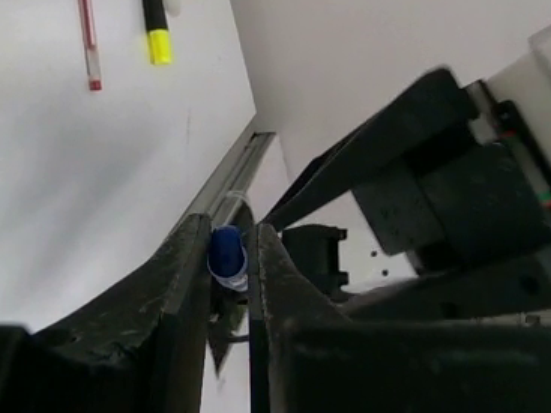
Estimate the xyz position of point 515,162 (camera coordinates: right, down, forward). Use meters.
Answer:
(0.084, -0.016, 0.209)

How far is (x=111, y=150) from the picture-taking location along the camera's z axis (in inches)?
19.42

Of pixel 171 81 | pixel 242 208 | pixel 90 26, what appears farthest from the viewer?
pixel 242 208

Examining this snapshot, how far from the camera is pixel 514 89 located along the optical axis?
0.696 feet

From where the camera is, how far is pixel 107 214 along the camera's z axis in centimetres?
48.1

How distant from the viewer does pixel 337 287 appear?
24.49 inches

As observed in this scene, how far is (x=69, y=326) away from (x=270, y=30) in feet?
2.669

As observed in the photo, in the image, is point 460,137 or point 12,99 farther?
point 12,99

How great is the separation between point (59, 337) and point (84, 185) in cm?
40.3

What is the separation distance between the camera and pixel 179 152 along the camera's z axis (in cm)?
61.5

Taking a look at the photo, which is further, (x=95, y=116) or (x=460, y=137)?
(x=95, y=116)

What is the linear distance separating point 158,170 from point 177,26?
0.173m

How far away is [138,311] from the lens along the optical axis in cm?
8.6

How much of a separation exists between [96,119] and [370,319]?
0.318 metres

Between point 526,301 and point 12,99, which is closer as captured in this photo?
point 526,301

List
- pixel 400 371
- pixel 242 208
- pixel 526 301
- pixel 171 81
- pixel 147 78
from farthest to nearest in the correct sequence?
1. pixel 242 208
2. pixel 171 81
3. pixel 147 78
4. pixel 526 301
5. pixel 400 371

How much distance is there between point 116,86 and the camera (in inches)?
19.82

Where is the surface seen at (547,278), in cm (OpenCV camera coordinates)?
(9.2, 2.4, 20.4)

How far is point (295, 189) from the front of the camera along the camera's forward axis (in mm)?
290

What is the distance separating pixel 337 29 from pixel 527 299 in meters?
0.673

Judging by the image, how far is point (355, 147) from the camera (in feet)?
0.761

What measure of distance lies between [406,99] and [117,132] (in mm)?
341

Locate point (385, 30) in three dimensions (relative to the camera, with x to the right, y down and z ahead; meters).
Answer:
(0.151, -0.243, 0.806)
